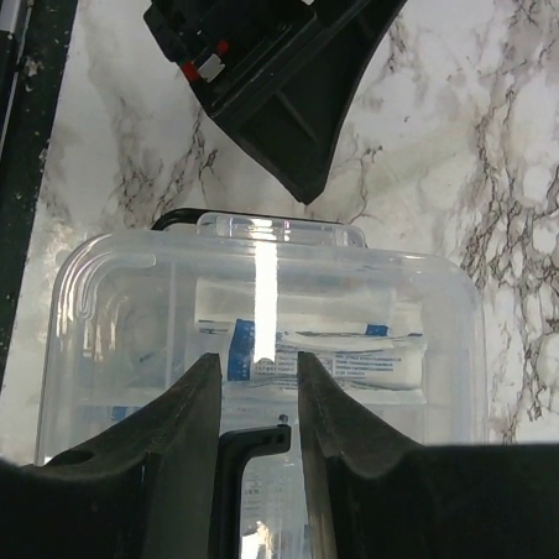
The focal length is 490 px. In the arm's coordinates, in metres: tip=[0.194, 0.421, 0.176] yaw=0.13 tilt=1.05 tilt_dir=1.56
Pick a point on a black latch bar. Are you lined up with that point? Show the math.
Black latch bar: pixel (250, 443)
Spot straight below the gripper: (241, 366)
Error right in the image ≈ 0.002 m
Error up in the image ≈ -0.026 m
Image right, in the arm's axes = (cos(yaw), sin(yaw)) = (cos(0.13), sin(0.13)) = (0.992, 0.130)
Image up, in the arm's axes = (-sin(yaw), cos(yaw)) = (-0.130, 0.992)
Move = error right × image right + error up × image up = 0.002 × (0.992, 0.130) + (-0.026) × (-0.130, 0.992) = (0.005, -0.026) m
Goal = tip + move = (0.194, 0.421) + (0.005, -0.026) = (0.199, 0.395) m
Distance to move = √(0.005² + (-0.026)²) = 0.026 m
Lined up (within 0.02 m)? 0.026 ≥ 0.02, so no
